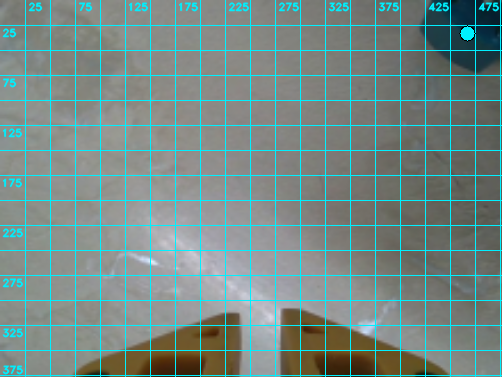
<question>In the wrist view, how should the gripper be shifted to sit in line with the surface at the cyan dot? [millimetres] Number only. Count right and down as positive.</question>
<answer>[54, -64]</answer>
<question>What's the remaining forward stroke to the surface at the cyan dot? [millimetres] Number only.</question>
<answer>41</answer>
